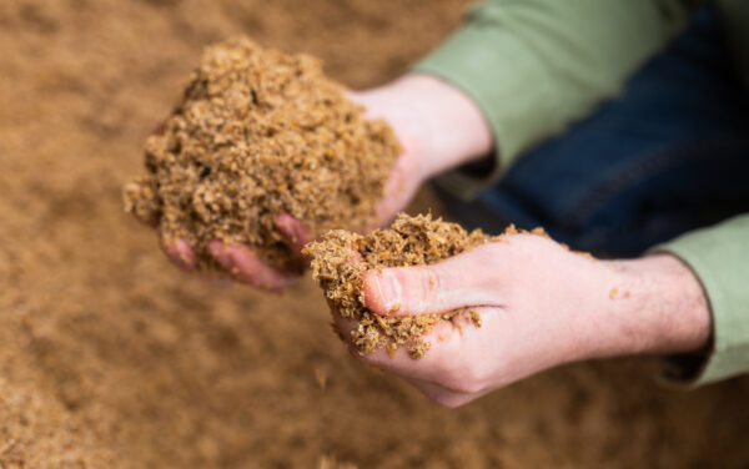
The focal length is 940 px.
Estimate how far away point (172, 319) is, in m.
0.64
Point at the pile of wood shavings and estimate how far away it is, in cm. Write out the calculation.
Location: (261, 155)
Edges: (126, 187), (391, 130)
Span in the image = sqrt((391 - 126)**2 + (187 - 130)**2) = 271 px
Actual span ~ 14.0 cm
Depth = focal length * actual span / span in the image = 940 * 14.0 / 271 = 48.6 cm
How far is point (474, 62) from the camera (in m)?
0.61
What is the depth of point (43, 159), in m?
0.67
